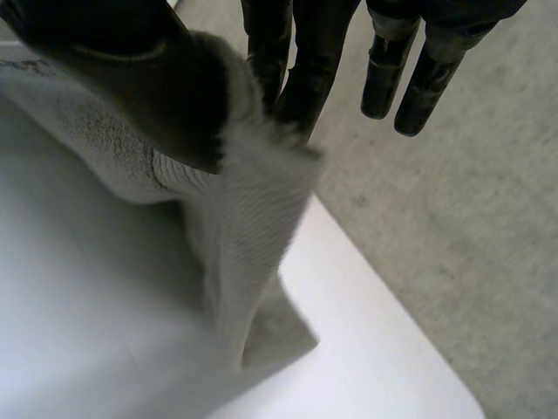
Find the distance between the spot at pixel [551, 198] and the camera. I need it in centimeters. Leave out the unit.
54.7
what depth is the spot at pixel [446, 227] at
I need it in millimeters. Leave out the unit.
632
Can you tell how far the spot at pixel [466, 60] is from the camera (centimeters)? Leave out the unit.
60.4
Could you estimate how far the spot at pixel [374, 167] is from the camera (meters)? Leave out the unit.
0.701
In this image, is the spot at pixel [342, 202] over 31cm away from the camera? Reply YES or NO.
YES
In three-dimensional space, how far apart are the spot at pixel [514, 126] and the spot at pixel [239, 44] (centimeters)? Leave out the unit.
64.1
